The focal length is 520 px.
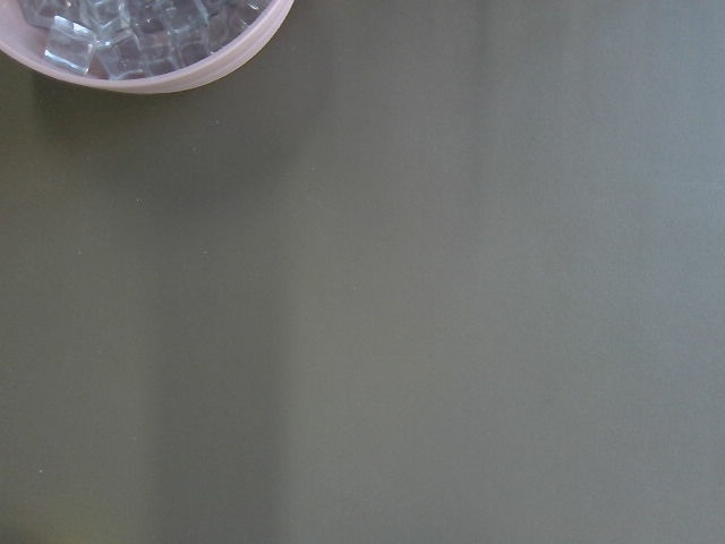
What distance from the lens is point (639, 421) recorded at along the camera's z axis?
0.353 m

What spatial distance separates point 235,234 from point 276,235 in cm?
2.8

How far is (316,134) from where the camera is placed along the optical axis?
0.348m

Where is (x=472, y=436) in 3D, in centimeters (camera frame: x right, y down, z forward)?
(7.4, 11.3, 35.6)

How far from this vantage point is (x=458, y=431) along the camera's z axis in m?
0.356

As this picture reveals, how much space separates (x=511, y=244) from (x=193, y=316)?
8.65 inches

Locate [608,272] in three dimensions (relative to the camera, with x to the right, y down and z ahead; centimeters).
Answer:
(16.3, 0.1, 34.9)

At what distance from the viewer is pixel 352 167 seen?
1.144 feet

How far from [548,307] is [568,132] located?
117 millimetres

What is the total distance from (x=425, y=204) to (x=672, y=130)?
16.9cm

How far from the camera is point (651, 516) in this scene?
35.6 cm

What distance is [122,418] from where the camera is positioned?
1.179ft

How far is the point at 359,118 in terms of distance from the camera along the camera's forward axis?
347 millimetres

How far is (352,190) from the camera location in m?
0.350

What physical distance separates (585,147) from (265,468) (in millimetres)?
304

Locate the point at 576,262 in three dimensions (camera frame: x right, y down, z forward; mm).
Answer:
(141, -5, 349)

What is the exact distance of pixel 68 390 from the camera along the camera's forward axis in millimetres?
359

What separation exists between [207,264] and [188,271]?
1.4 centimetres
